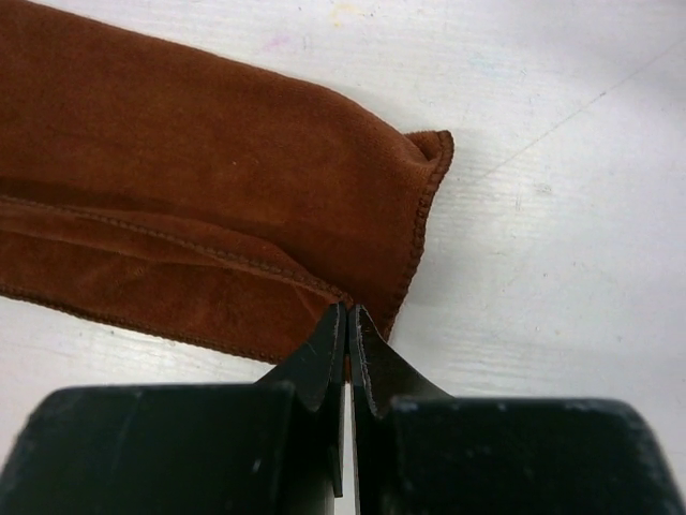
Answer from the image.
the camera and the surface at <643, 69> less than 30 cm apart? yes
What's the camera depth reading for the surface at <1, 268>? 22.3 cm
How far back from the lens is the surface at <620, 134>? 19.0 cm
Report the depth value at the surface at <463, 263>. 20.0 cm
